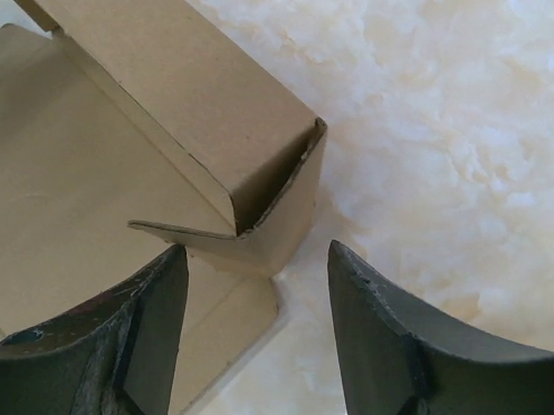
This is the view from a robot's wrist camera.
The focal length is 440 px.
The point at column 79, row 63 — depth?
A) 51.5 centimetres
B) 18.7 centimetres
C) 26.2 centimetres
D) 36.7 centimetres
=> C
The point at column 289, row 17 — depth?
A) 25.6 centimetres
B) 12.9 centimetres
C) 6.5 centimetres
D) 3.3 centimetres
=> A
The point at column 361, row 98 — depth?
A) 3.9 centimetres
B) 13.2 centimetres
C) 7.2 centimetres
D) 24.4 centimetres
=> D
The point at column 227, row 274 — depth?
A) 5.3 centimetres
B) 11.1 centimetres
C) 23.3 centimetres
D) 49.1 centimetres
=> C
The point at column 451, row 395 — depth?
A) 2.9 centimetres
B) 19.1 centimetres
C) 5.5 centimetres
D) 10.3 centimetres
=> C
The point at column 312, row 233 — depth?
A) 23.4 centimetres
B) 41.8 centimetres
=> A
